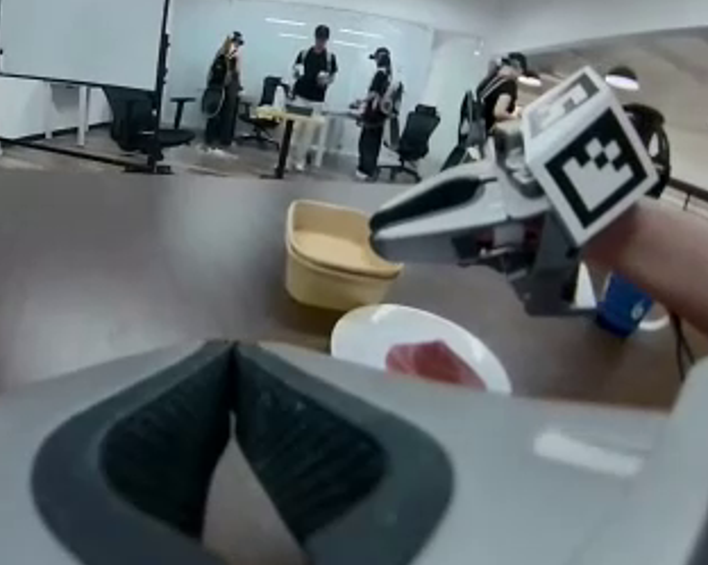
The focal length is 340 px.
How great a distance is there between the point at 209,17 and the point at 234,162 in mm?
2995

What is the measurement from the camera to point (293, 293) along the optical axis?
13.89 inches

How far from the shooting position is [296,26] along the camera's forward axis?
14.736 feet

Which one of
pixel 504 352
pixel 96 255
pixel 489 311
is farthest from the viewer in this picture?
pixel 489 311

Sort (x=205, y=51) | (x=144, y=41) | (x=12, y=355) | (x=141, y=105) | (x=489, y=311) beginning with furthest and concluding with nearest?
(x=205, y=51), (x=141, y=105), (x=144, y=41), (x=489, y=311), (x=12, y=355)

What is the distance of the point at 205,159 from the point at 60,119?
2077mm

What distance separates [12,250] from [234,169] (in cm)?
368.2

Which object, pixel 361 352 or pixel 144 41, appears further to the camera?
pixel 144 41

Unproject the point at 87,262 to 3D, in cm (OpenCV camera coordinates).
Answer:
(-26.1, -0.5, 27.8)

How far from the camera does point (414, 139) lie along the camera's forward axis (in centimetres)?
505.0

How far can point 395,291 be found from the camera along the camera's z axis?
0.433m

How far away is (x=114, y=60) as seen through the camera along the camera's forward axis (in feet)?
4.149

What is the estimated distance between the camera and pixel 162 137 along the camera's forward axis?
216.1cm

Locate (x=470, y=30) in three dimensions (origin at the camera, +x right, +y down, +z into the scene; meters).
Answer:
(2.305, -3.970, 4.993)

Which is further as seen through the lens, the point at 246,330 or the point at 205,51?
the point at 205,51

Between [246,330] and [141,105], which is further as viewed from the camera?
[141,105]

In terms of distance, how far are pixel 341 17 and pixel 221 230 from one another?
580.3 cm

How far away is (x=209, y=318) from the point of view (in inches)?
11.41

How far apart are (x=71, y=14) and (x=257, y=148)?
373.3cm

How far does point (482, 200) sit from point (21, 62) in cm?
254.7

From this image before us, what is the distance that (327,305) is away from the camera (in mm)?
352

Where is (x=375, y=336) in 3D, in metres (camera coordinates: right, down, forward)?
(0.019, 0.048, 0.327)

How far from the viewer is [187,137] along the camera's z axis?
2310 millimetres
